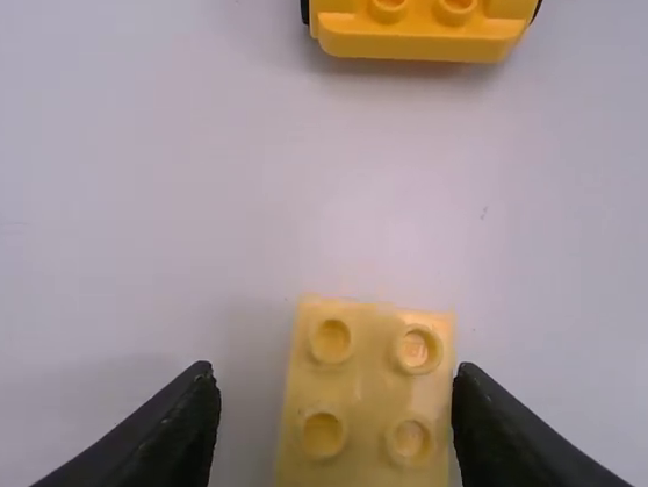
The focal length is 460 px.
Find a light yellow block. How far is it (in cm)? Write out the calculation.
Position in the image: (365, 416)
Edges: (285, 397), (449, 406)
Size in pixels = sqrt((449 - 285)**2 + (406 - 397)**2) = 164 px
Physical size ~ 3.2 cm
Distance = focal length * physical size / size in pixels = 460 * 3.2 / 164 = 9.0 cm
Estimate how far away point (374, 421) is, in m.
0.09
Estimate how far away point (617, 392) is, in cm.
10.5
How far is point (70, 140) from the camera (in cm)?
12.2
